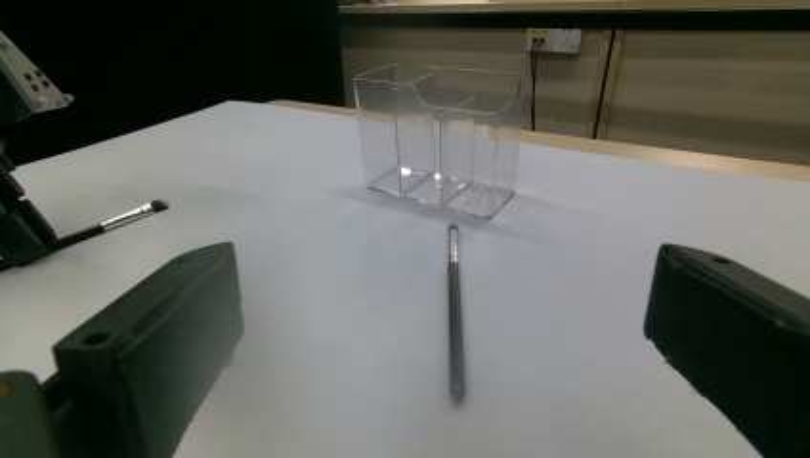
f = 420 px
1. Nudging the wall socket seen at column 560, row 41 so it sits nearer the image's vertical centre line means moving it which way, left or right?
Left
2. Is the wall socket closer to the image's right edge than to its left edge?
Yes
